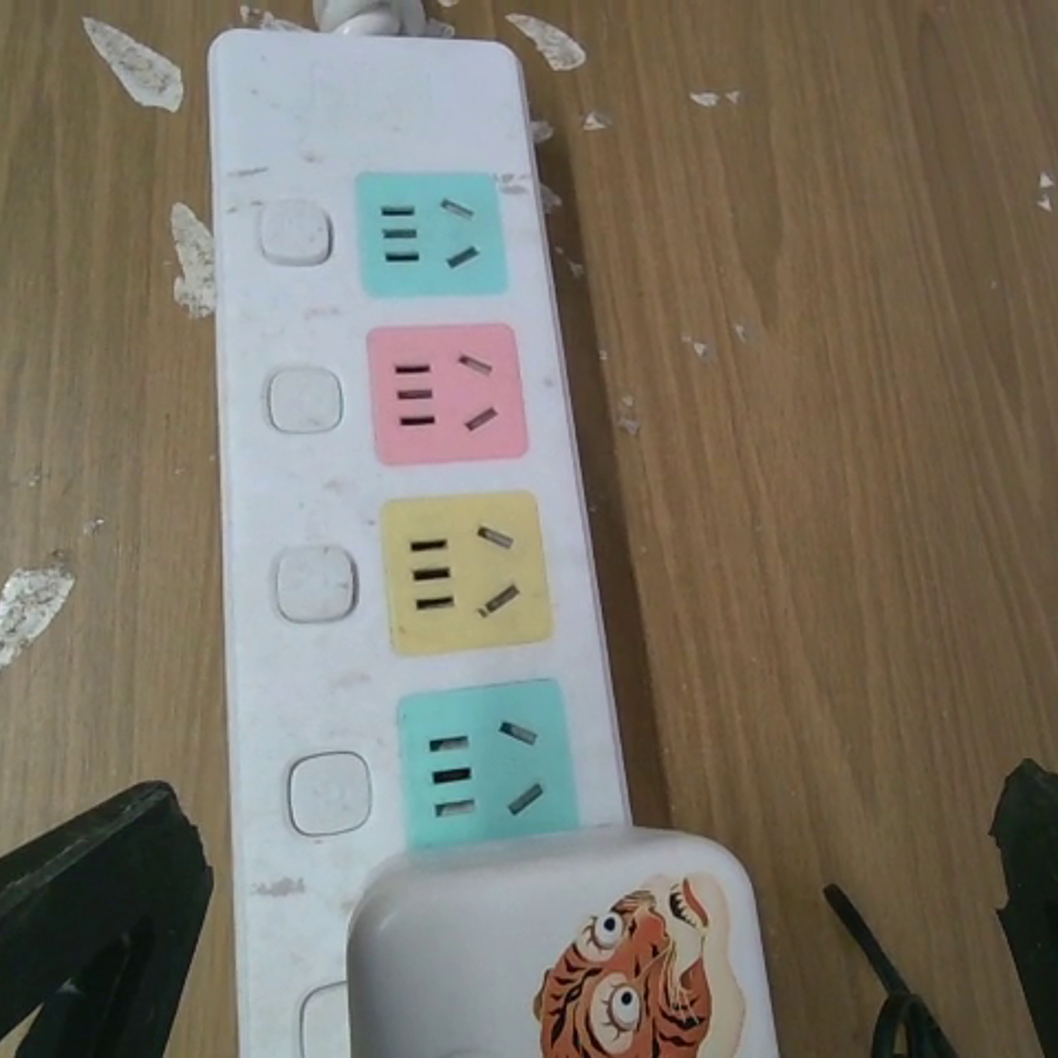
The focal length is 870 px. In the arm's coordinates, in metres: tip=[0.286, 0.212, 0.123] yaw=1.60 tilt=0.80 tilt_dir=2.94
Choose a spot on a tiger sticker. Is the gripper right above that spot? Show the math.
Tiger sticker: pixel (644, 986)
Going straight down, the gripper lands at: (539, 824)
Gap right in the image ≈ 0.010 m
Gap up in the image ≈ -0.020 m
Image right, in the arm's axes = (cos(yaw), sin(yaw)) = (cos(1.60), sin(1.60)) = (-0.029, 1.000)
Image up, in the arm's axes = (-sin(yaw), cos(yaw)) = (-1.000, -0.029)
Move = gap right × image right + gap up × image up = 0.010 × (-0.029, 1.000) + (-0.020) × (-1.000, -0.029) = (0.020, 0.011) m
Goal = tip + move = (0.286, 0.212) + (0.020, 0.011) = (0.306, 0.223) m
Length of the move = √(0.020² + 0.011²) = 0.023 m
Lined up (within 0.02 m)? 0.023 ≥ 0.02, so no
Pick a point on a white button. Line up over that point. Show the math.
White button: pixel (331, 783)
Going straight down, the gripper lands at: (539, 824)
Gap right in the image ≈ -0.035 m
Gap up in the image ≈ 0.008 m
Image right, in the arm's axes = (cos(yaw), sin(yaw)) = (cos(1.60), sin(1.60)) = (-0.029, 1.000)
Image up, in the arm's axes = (-sin(yaw), cos(yaw)) = (-1.000, -0.029)
Move = gap right × image right + gap up × image up = -0.035 × (-0.029, 1.000) + 0.008 × (-1.000, -0.029) = (-0.007, -0.035) m
Goal = tip + move = (0.286, 0.212) + (-0.007, -0.035) = (0.279, 0.177) m
Length of the move = √((-0.007)² + (-0.035)²) = 0.036 m
Lined up already (within 0.02 m)? 0.036 ≥ 0.02, so no
